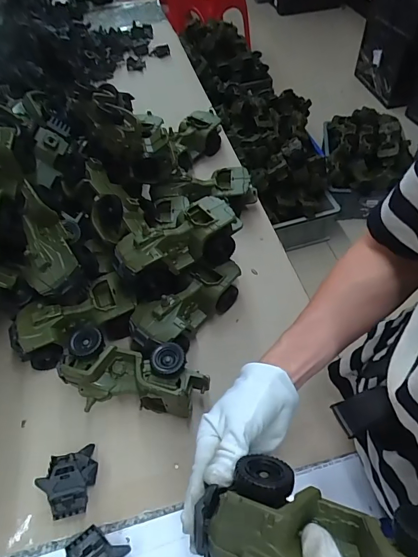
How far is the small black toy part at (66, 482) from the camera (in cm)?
46.2
